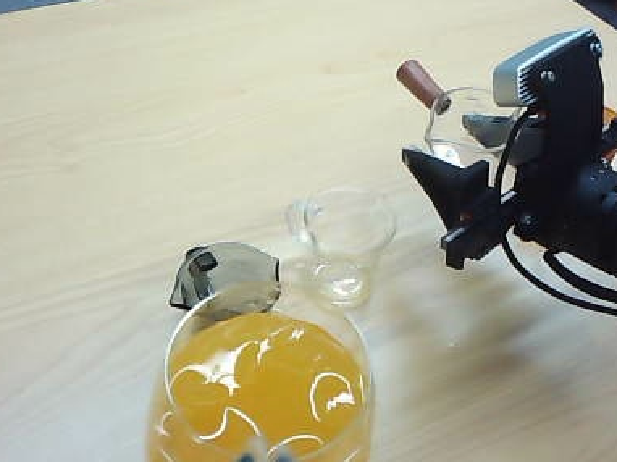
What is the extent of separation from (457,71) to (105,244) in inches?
15.15

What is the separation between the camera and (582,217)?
41.3 cm

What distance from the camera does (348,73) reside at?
2.255 ft

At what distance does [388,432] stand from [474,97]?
222 mm

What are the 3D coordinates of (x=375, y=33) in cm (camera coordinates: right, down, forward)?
(6.9, -20.3, 74.2)

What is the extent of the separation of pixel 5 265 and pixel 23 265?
0.43 inches

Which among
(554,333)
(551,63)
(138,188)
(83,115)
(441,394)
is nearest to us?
(551,63)

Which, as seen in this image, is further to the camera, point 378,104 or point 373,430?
point 378,104

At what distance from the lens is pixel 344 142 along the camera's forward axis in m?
0.616

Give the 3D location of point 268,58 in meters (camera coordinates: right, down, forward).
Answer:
(-0.038, -0.164, 0.691)

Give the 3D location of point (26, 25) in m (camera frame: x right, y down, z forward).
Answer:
(-0.262, -0.192, 0.685)

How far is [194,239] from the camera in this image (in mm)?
524

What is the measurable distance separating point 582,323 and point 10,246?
394 millimetres

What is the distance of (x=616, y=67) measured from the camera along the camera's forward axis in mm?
747

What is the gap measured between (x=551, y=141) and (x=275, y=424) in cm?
26.3

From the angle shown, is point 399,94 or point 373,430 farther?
point 399,94

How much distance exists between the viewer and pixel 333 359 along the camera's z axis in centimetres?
24.5

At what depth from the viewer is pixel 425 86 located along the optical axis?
1.662 ft

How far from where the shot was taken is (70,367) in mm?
446

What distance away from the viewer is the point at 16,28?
0.679 metres

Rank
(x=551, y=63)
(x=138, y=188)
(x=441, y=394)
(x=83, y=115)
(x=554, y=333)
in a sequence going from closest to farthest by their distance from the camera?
(x=551, y=63) < (x=441, y=394) < (x=554, y=333) < (x=138, y=188) < (x=83, y=115)

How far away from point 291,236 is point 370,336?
0.327 ft

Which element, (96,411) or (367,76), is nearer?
(96,411)
